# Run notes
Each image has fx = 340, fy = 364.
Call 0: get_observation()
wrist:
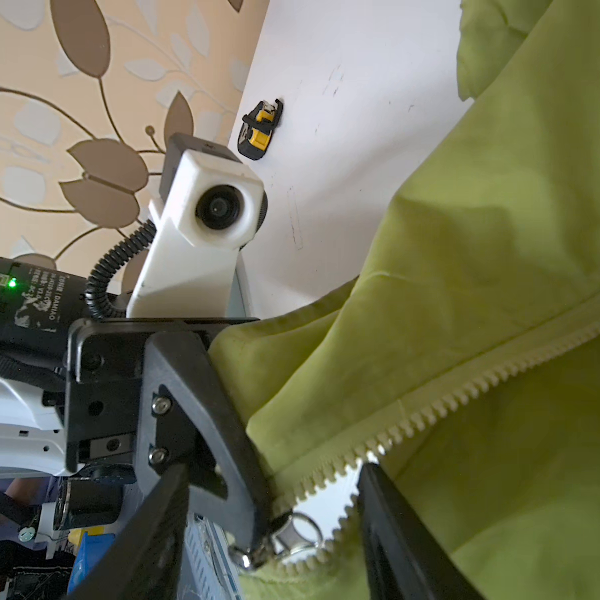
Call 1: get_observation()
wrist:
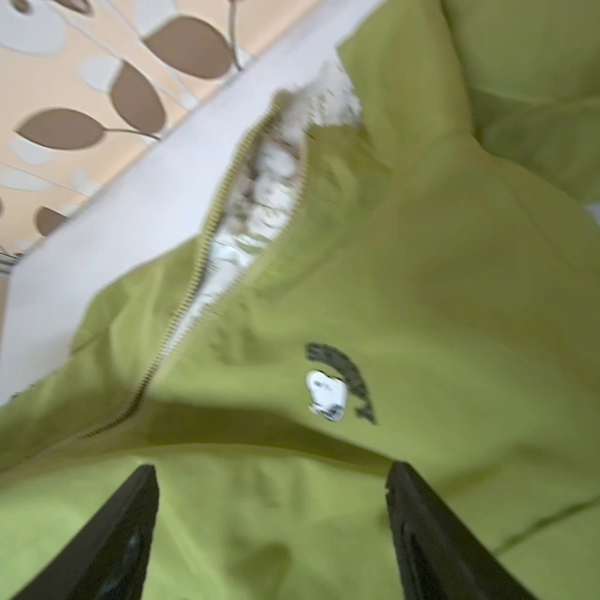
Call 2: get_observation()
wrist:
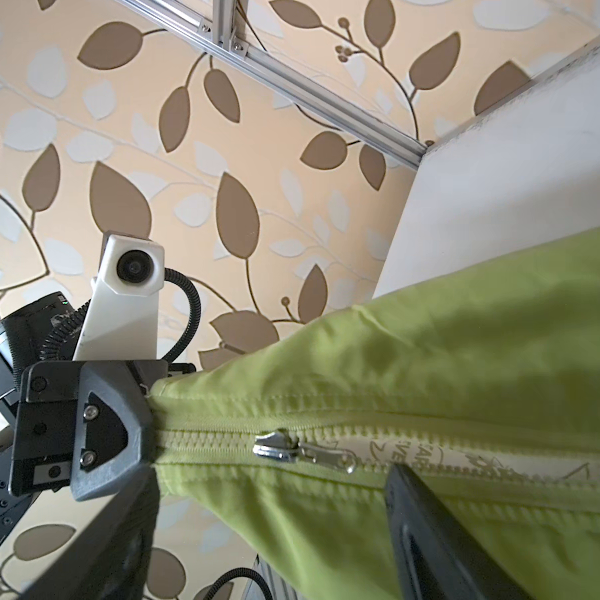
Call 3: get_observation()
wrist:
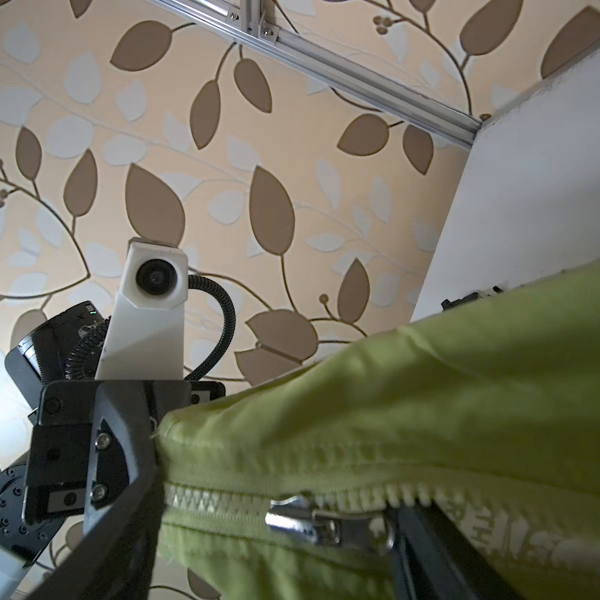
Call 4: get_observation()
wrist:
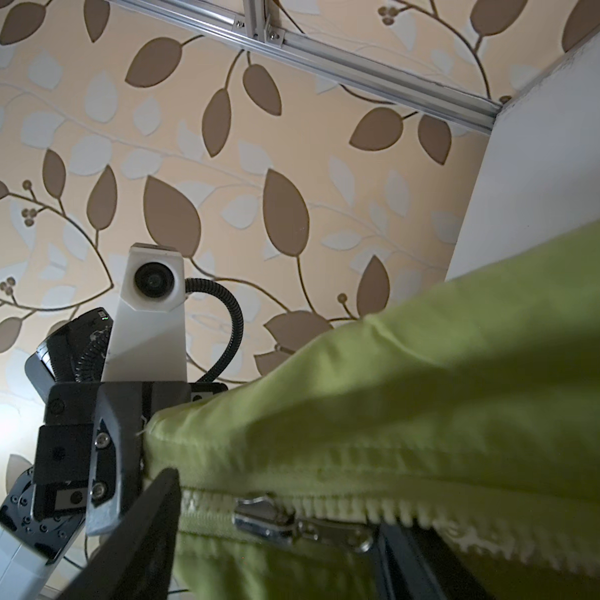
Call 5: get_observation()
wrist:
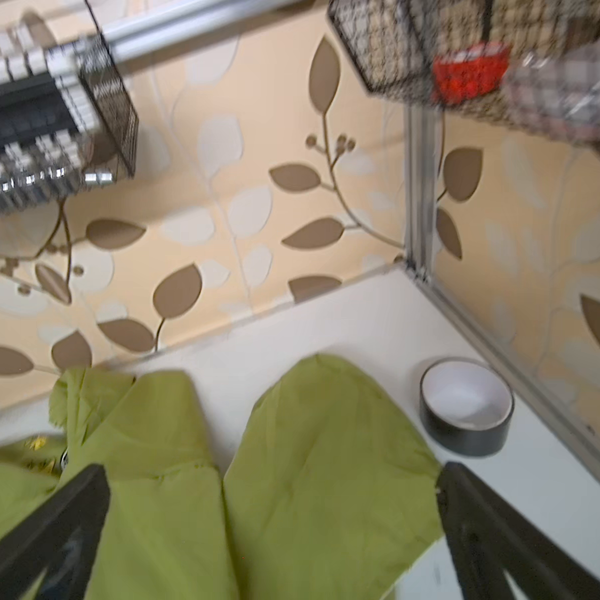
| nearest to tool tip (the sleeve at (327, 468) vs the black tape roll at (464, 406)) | sleeve |
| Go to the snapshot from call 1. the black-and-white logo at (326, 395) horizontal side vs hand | right |
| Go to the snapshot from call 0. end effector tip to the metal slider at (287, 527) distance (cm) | 2.0 |
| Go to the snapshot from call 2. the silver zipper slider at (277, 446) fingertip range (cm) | 2.6 |
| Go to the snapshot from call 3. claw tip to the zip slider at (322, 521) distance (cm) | 1.7 |
